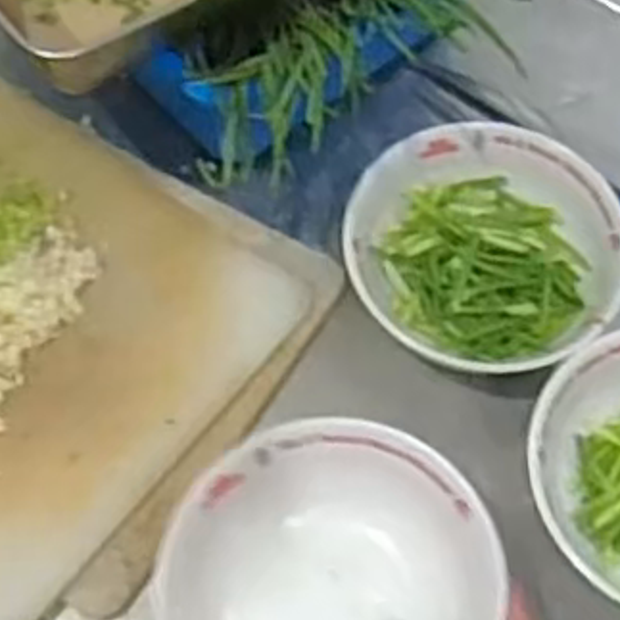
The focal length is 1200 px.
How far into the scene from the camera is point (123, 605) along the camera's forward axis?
59.4 centimetres

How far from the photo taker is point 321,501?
1.893 feet

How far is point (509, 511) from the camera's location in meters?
0.640

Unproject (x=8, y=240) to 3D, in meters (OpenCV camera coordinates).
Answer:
(-0.164, -0.038, 0.658)

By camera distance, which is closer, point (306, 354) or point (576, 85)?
point (306, 354)

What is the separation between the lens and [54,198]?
0.677 metres

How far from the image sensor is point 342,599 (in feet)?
1.876

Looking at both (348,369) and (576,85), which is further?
(576,85)

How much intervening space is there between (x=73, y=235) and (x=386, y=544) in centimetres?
24.4

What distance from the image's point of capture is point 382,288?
0.644 m

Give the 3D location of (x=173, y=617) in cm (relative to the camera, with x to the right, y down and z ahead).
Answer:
(-6.1, 13.7, 56.0)

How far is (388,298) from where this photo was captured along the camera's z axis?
646 millimetres

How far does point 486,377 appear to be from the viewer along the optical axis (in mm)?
649

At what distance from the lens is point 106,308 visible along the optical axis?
2.130ft

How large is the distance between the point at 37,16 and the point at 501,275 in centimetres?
28.7

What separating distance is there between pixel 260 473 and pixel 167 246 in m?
0.155

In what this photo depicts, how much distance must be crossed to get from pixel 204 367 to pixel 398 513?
0.136m

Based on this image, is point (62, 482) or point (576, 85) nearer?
point (62, 482)

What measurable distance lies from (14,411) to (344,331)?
17.8 cm

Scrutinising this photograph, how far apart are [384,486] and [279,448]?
0.053m

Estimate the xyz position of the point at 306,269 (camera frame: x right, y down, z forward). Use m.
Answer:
(-0.002, -0.023, 0.673)
